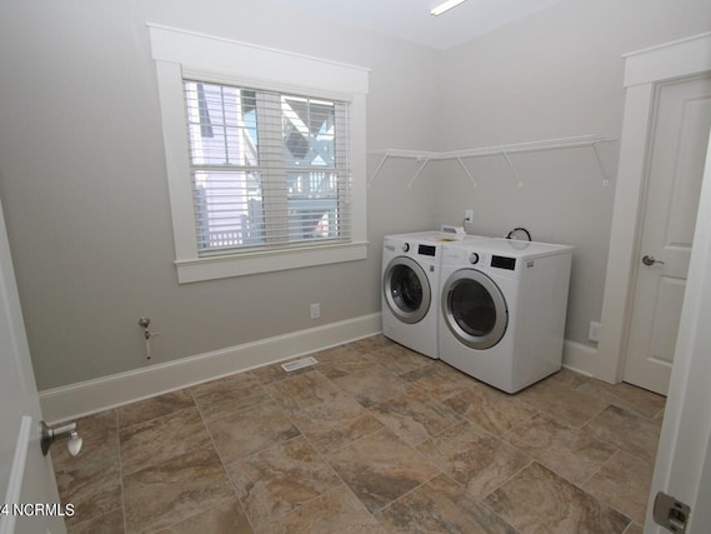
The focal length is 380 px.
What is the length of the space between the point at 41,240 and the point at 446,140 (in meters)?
3.05

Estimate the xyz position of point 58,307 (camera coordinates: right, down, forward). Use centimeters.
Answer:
(-167, 22, 217)

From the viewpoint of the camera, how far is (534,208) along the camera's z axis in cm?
285

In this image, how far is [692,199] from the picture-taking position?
2.18 m

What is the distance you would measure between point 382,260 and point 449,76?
5.74 feet

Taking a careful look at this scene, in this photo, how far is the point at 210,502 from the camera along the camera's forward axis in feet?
5.45

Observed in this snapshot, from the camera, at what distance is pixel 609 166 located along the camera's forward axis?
2.42 meters

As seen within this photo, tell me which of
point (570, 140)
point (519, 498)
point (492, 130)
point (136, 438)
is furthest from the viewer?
point (492, 130)

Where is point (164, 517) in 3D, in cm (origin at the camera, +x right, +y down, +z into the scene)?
(-79, 104, 159)

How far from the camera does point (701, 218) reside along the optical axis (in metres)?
0.51

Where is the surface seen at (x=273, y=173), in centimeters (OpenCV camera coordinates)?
(-59, -67, 274)

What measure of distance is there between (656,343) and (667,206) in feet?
2.84

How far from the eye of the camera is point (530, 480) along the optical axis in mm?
1727

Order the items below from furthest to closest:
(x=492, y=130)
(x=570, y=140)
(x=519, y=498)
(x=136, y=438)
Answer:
1. (x=492, y=130)
2. (x=570, y=140)
3. (x=136, y=438)
4. (x=519, y=498)

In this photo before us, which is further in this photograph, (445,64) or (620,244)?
(445,64)

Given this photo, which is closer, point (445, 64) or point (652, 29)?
point (652, 29)

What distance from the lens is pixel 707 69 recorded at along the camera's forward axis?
1.99 metres

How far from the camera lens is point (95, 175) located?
216 cm

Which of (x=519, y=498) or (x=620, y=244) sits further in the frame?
(x=620, y=244)

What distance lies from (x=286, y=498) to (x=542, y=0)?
10.9 ft

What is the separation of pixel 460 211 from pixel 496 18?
1481 mm

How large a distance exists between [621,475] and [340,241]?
2.29 metres

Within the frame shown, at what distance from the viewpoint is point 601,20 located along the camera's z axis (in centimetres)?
236
